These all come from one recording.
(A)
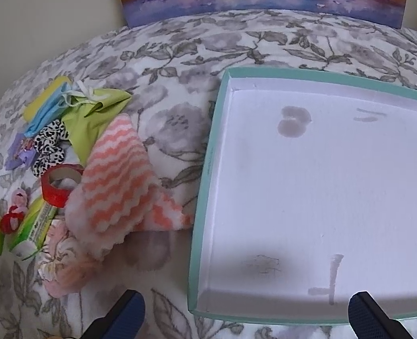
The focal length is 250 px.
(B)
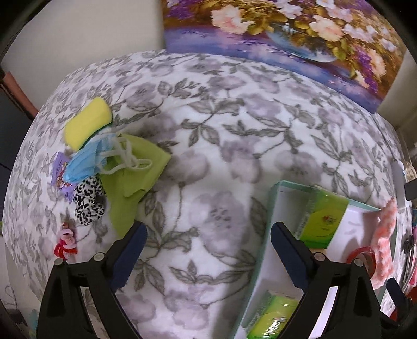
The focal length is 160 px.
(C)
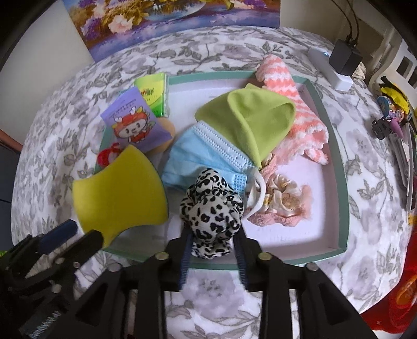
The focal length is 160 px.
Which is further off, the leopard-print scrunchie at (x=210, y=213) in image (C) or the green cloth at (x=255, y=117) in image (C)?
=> I'd go with the green cloth.
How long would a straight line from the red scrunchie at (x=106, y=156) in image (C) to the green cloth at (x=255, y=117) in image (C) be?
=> Approximately 6.8 inches.
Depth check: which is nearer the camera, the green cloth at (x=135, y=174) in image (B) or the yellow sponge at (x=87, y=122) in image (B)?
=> The green cloth, it seems.
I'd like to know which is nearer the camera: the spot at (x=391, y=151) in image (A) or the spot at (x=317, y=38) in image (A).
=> The spot at (x=391, y=151) in image (A) is closer.
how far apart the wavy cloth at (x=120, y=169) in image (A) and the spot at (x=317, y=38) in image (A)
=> Roughly 13.3 inches in a straight line.
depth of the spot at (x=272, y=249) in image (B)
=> I'd estimate 6.2 inches.
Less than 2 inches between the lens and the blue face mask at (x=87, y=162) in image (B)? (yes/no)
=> No
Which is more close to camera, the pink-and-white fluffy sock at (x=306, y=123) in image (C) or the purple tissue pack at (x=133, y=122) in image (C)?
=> The pink-and-white fluffy sock is the nearer one.
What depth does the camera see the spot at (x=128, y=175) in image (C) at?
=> The camera is 4.9 inches from the spot at (x=128, y=175) in image (C).
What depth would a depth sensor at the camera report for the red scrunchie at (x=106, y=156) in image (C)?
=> Close to 6.5 inches.
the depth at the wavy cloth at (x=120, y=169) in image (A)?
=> Estimated at 7.5 inches.
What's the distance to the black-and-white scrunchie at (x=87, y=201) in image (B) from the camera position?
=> The camera is 5.9 inches from the black-and-white scrunchie at (x=87, y=201) in image (B).
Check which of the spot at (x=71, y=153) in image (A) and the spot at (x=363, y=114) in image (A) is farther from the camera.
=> The spot at (x=71, y=153) in image (A) is further.
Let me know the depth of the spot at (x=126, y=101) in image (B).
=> Around 9.6 inches.
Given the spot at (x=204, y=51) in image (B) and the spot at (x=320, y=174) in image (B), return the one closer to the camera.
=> The spot at (x=320, y=174) in image (B) is in front.
